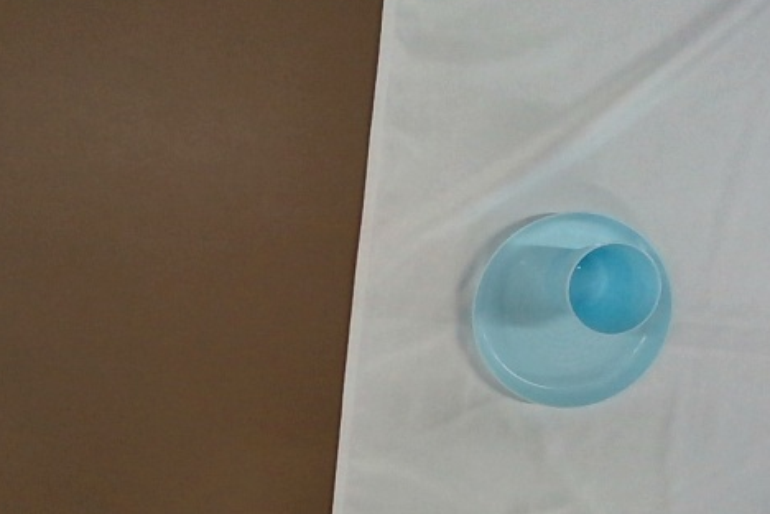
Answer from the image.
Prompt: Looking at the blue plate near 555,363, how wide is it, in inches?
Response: 7.3 in

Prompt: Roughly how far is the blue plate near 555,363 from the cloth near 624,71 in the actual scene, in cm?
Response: 26.9 cm

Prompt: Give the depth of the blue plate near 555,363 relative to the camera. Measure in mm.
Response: 605 mm

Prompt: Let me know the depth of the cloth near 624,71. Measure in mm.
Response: 564 mm

